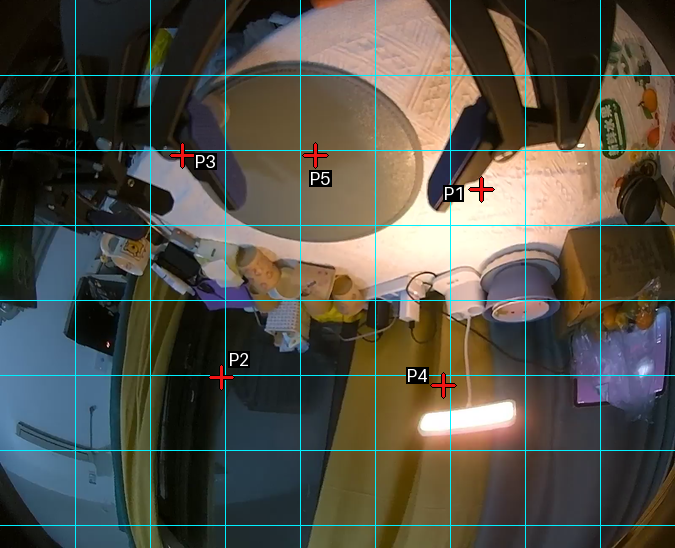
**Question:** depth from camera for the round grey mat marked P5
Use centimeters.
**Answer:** 28.6

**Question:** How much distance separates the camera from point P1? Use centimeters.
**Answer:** 28.9

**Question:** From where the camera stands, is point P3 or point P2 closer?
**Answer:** point P3

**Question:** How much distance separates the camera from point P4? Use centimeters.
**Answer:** 45.9

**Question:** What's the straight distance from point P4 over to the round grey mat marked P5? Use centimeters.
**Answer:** 47.1

